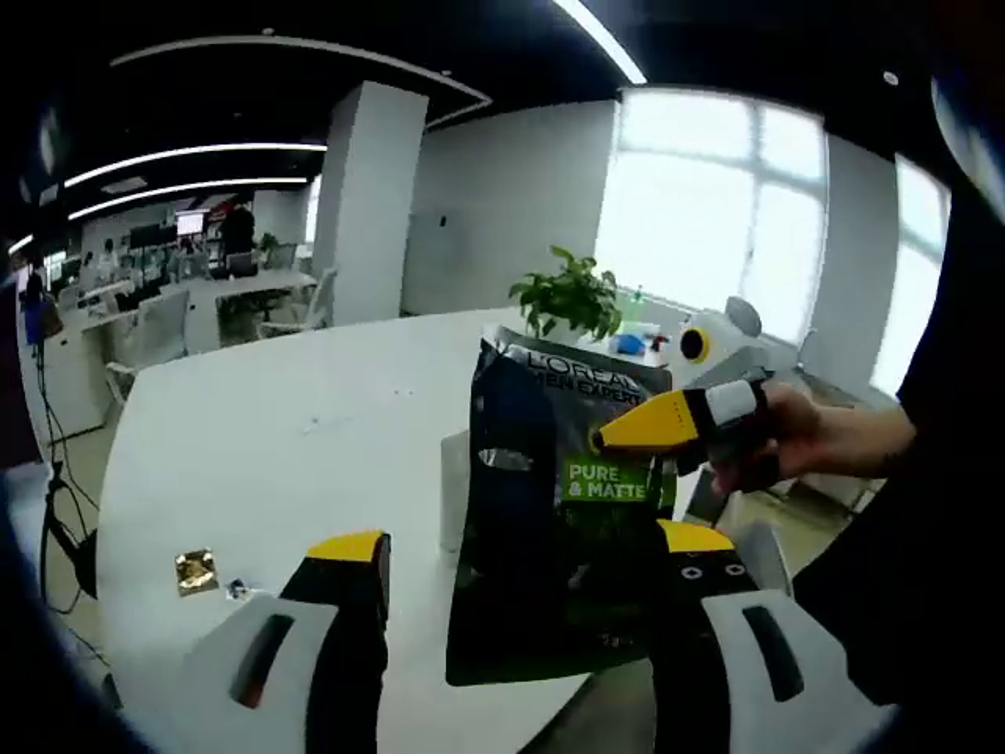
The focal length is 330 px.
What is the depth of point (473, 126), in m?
2.87
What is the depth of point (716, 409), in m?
0.15
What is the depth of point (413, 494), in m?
0.44
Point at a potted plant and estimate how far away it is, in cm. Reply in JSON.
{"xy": [567, 305], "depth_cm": 103.9}
